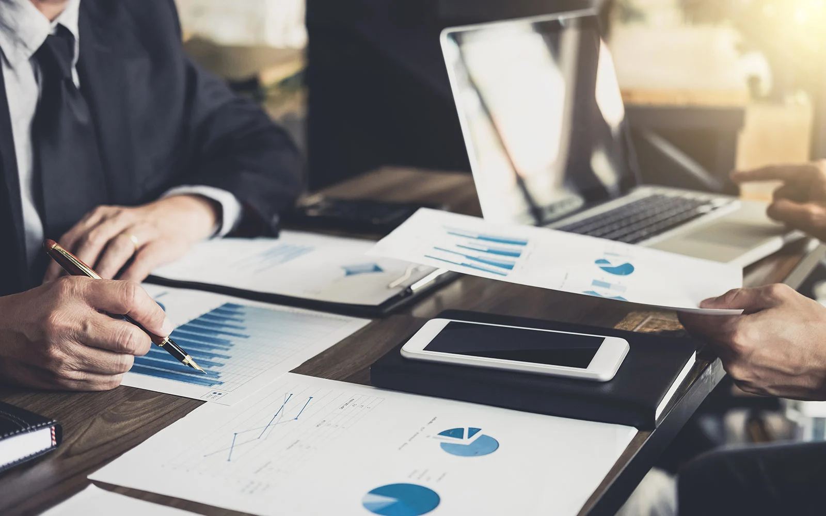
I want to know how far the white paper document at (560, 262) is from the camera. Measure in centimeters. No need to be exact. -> 80 cm
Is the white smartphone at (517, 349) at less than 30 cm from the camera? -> No
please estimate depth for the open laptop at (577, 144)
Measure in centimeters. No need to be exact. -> 111 cm
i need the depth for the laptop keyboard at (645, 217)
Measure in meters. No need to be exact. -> 1.08 m
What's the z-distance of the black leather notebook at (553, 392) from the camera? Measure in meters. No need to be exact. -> 0.68 m
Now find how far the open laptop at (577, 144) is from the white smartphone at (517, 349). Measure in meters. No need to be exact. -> 0.44 m
